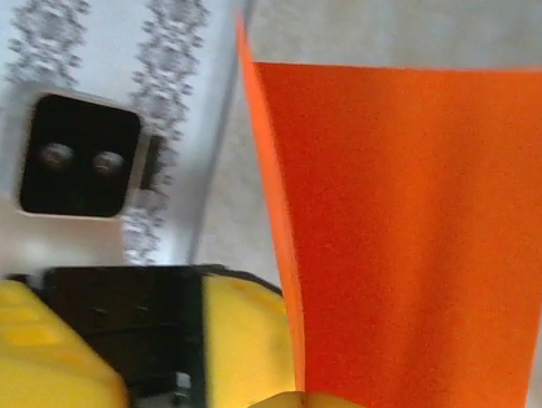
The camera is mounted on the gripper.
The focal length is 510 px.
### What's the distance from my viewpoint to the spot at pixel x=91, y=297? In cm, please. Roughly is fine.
About 18 centimetres from the camera.

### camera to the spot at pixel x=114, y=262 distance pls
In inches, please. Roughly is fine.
8 inches from the camera.

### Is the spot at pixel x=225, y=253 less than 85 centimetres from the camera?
Yes.

